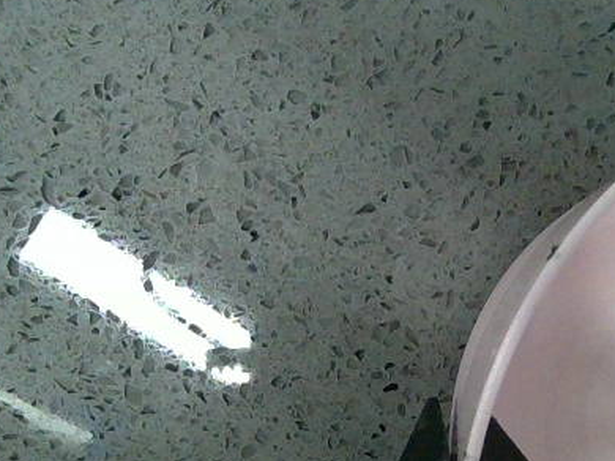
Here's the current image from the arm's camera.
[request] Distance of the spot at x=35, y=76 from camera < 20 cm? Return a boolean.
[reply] true
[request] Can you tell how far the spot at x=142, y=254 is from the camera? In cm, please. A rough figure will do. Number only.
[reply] 13
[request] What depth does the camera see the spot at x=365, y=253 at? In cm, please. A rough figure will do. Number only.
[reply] 12
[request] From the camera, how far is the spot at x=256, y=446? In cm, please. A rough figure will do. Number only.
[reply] 13
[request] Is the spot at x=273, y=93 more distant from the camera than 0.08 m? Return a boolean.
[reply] true
